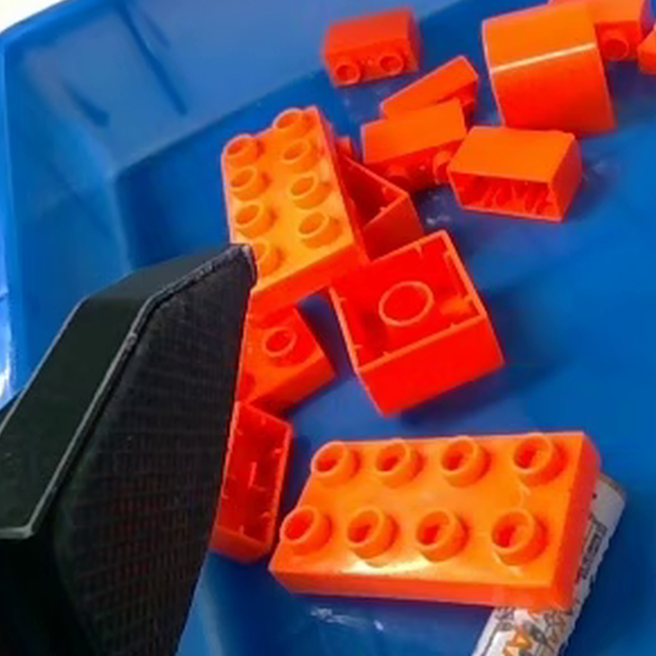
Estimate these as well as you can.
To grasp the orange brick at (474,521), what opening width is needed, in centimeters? About 3 cm.
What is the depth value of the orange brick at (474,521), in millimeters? About 160 mm.
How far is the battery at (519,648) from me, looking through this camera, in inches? About 6 in.
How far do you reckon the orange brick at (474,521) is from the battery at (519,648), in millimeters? About 22 mm.
